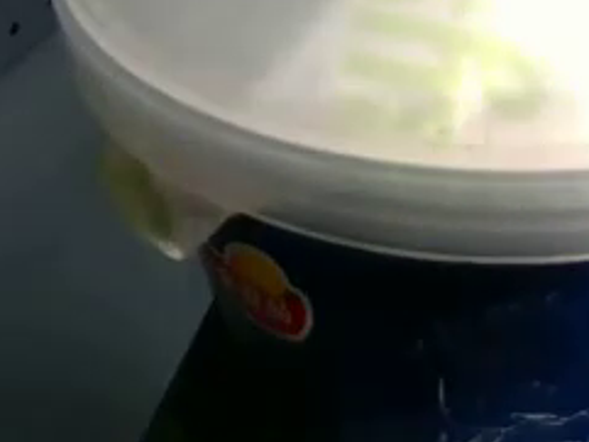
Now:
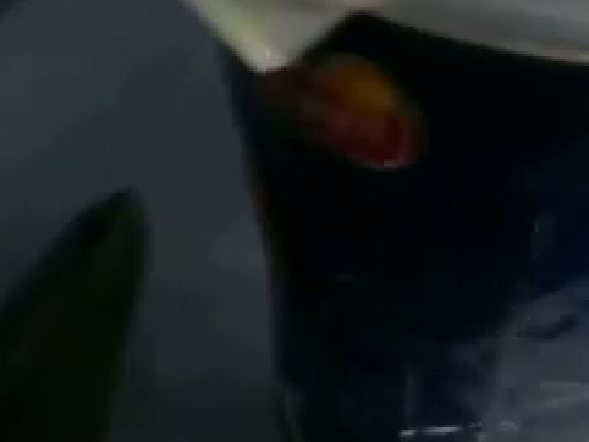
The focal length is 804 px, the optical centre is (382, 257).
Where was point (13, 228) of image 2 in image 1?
[27, 283]
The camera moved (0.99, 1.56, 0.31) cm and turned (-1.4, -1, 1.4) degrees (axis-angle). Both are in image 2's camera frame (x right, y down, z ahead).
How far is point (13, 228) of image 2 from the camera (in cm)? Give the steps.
In image 1: (27, 283)
Lens distortion: small
Without the rotation = (27, 283) rotated by (1.4, 1, -1.4) degrees = (44, 272)
Disparity in y = 272 − 228 = 44 px
Pixels from centre = 272 − 257 = 15 px
Depth = (focal length × move down − pixels from centre × move ahead) ÷ disparity = (804 × 1.56 − 15 × 0.31) ÷ 44 = (1254.24 − 4.65) ÷ 44 = 1249.59 ÷ 44 = 28.4 cm
